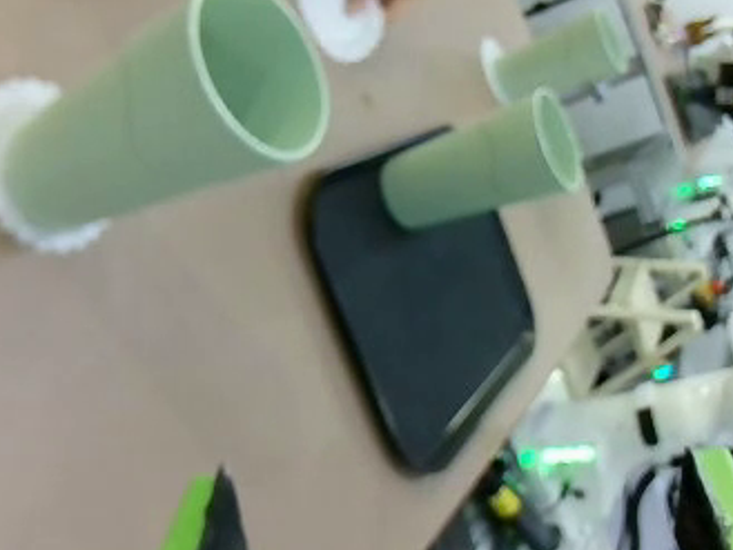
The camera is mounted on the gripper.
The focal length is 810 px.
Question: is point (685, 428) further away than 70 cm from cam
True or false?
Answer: true

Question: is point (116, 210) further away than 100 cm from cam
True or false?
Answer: false

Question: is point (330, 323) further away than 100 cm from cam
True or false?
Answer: false

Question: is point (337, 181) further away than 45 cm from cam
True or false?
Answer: true

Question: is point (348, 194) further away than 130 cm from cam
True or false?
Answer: false

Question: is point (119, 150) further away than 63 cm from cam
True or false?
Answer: false

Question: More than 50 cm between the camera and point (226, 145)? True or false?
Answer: false

